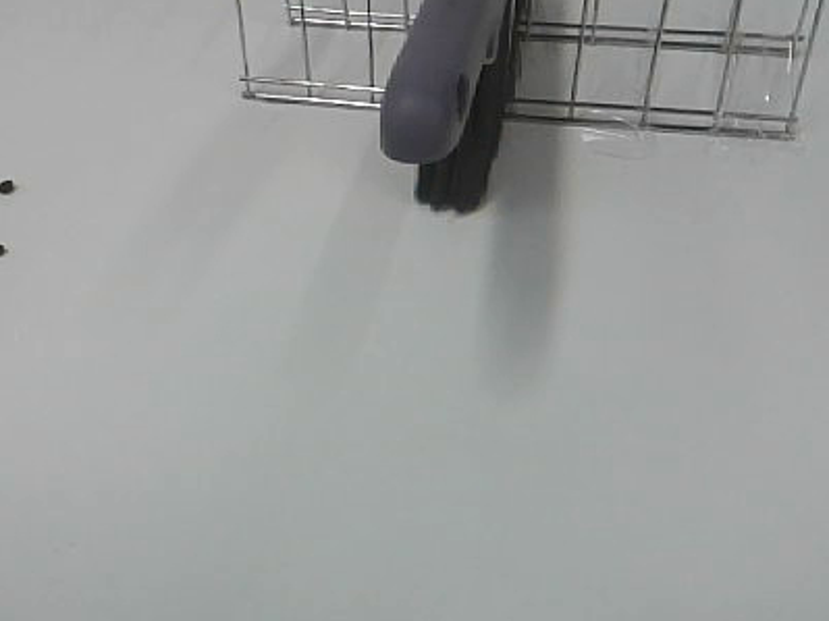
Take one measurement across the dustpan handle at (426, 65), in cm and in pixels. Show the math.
Physical span ≈ 2.9 cm
Edge pixels: (399, 54), (473, 85)
Apparent span = √((473 - 399)² + (85 - 54)²) = 80 px
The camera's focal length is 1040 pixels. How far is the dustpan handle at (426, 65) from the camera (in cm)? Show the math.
Distance from the camera = focal length · physical span / apparent span = 1040 · 2.9 / 80 = 37.7 cm
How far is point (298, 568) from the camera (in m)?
0.397
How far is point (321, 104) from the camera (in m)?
0.583
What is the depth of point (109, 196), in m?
0.545
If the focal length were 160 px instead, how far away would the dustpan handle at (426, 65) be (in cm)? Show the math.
Distance from the camera = focal length · physical span / apparent span = 160 · 2.9 / 80 = 5.8 cm
